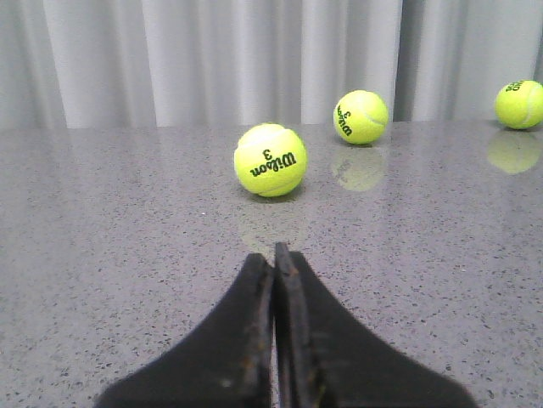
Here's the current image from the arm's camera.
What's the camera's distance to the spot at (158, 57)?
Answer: Estimated at 62.0 centimetres.
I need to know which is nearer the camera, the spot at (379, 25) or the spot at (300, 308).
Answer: Going with the spot at (300, 308).
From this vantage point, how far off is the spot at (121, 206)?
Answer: 38.9 centimetres from the camera.
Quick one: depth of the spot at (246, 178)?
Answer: Depth: 37.5 centimetres.
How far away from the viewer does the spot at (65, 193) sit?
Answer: 42.6 centimetres from the camera.
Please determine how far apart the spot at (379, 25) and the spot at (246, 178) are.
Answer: Best guess: 37.5 centimetres.
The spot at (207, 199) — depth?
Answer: That's 39.7 centimetres.
